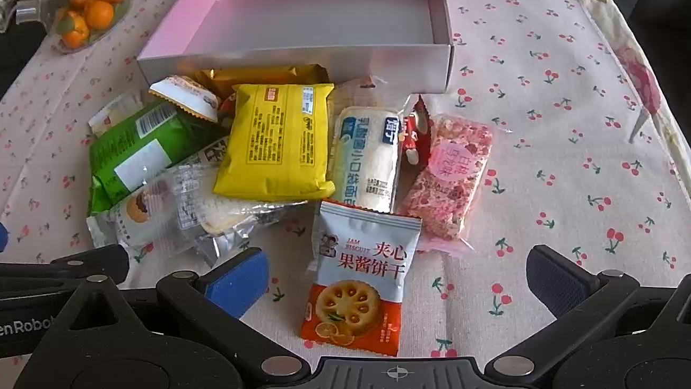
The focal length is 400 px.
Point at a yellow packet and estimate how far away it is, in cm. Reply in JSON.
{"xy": [275, 157], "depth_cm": 19.6}
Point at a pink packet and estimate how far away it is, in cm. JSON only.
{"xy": [440, 195], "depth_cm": 21.9}
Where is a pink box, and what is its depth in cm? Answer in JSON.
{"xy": [352, 8], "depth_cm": 37.7}
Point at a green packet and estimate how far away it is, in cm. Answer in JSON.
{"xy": [157, 135], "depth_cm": 22.7}
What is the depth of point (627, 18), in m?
0.51
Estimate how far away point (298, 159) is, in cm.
20.0
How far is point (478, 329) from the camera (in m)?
0.19
